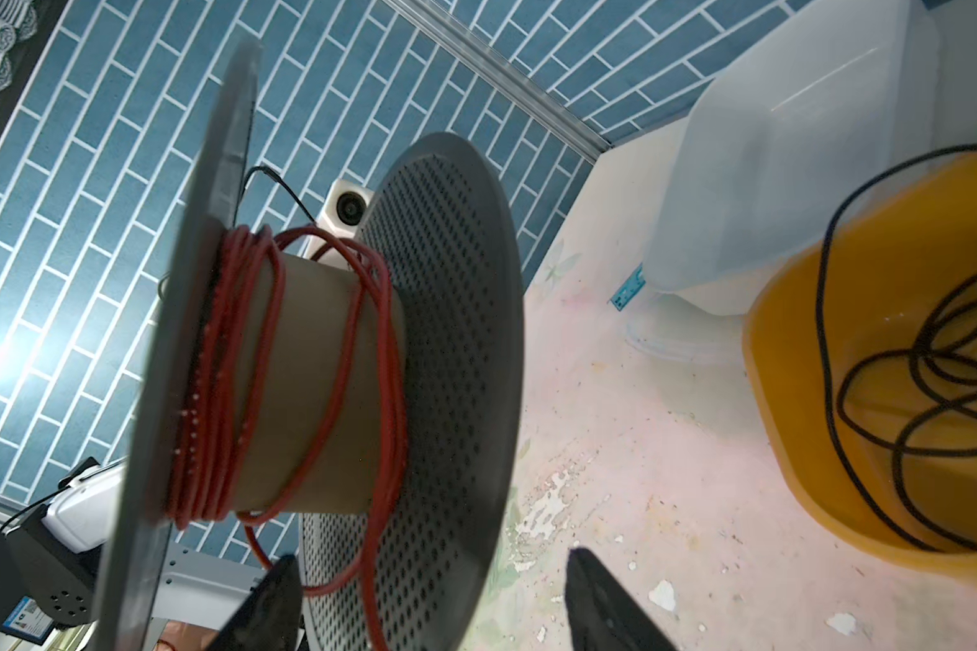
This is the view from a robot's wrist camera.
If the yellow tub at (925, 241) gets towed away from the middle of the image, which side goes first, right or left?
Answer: Right.
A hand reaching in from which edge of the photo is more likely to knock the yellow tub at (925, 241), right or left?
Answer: Right.
